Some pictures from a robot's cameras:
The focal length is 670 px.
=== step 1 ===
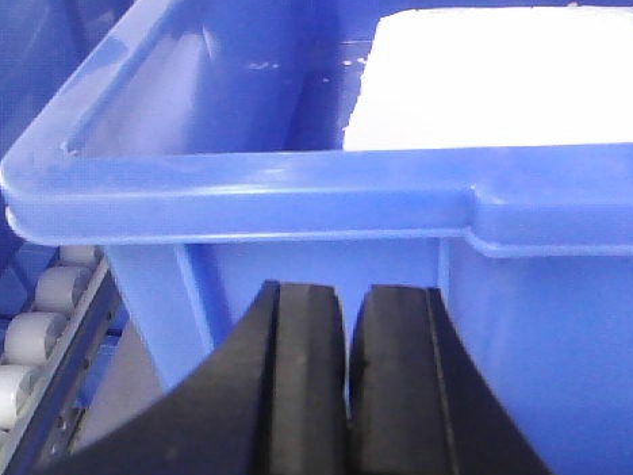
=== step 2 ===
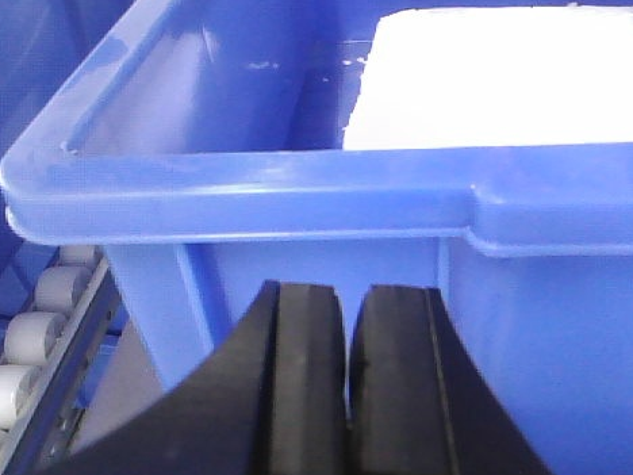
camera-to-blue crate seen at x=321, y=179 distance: 147 mm
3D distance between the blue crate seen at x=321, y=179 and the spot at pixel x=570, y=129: 224 mm
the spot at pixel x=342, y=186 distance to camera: 144 mm
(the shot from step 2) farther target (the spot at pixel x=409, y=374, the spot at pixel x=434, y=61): the spot at pixel x=434, y=61
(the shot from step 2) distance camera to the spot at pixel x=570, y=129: 328 mm
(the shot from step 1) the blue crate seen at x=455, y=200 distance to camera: 141 mm
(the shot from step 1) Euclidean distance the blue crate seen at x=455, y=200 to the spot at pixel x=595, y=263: 44 mm
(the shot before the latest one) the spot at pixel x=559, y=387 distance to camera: 197 mm
